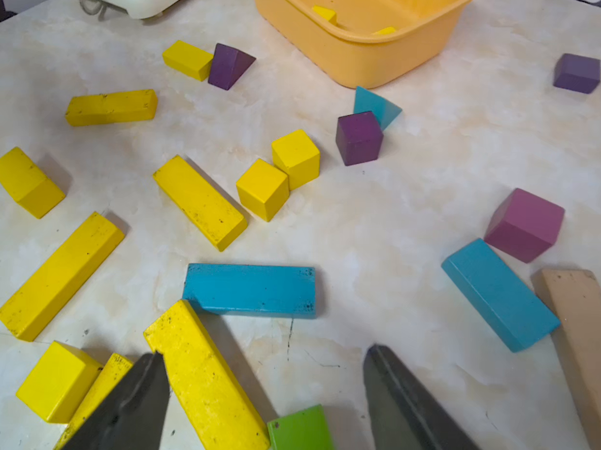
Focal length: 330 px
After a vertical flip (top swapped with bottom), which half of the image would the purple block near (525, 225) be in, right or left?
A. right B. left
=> A
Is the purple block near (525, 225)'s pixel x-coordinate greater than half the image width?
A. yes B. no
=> A
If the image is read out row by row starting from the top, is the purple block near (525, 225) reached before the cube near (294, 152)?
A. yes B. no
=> B
